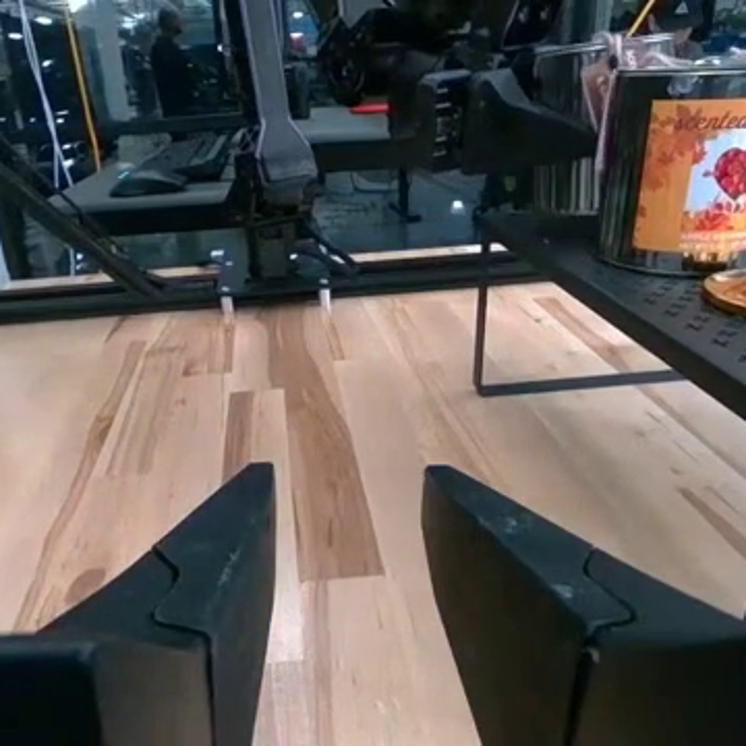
Operator: How far away along the pointing direction is the orange-label tin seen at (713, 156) from the gripper fingertips, in cm?
Robot: 22
Operator: What is the two-direction offset between the gripper axis and the orange-label tin, in cm? Positive means right and up.
Robot: [18, 4]
